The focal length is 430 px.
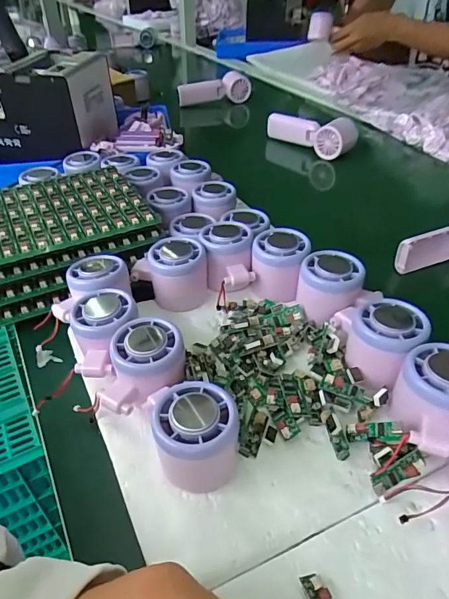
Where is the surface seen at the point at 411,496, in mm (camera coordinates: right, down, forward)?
(124, 132, 283)

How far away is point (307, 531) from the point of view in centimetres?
26.8

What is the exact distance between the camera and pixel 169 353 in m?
0.313

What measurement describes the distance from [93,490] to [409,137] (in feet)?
2.548

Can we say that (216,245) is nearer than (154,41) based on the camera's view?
Yes

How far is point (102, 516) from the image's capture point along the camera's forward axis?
30.3 centimetres

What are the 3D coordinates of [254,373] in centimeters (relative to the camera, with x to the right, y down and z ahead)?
(2.4, 6.1, 35.0)

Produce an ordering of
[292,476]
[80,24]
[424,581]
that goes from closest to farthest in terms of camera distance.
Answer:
[424,581] < [292,476] < [80,24]

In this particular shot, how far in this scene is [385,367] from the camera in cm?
32.6

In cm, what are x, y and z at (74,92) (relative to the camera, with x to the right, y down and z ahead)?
(-21.7, -29.6, 62.9)

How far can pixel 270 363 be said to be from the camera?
35.8 centimetres

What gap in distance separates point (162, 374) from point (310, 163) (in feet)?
1.919

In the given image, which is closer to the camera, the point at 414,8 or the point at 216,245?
the point at 216,245

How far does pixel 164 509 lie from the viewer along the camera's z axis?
0.885ft

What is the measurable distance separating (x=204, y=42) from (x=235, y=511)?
65.20 inches

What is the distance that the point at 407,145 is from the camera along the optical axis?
806 millimetres

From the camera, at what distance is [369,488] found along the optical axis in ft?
0.945

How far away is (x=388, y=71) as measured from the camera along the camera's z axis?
1057mm

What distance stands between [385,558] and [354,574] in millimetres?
23

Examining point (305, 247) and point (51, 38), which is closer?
point (305, 247)

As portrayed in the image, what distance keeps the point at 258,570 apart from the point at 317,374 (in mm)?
153

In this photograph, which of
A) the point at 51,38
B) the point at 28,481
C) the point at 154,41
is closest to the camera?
the point at 28,481

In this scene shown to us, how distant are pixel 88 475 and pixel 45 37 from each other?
1.302 meters
